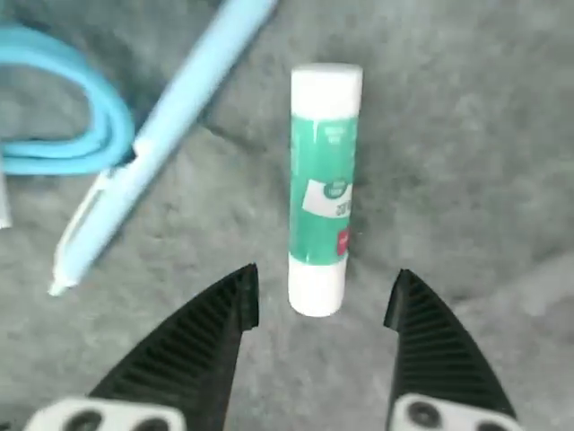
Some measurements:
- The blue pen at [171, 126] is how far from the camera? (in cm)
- 13 centimetres
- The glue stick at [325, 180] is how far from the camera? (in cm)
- 13 centimetres
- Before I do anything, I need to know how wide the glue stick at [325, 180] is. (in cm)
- 2 centimetres
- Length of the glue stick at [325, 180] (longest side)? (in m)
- 0.09 metres
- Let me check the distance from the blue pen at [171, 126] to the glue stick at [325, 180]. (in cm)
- 5 centimetres
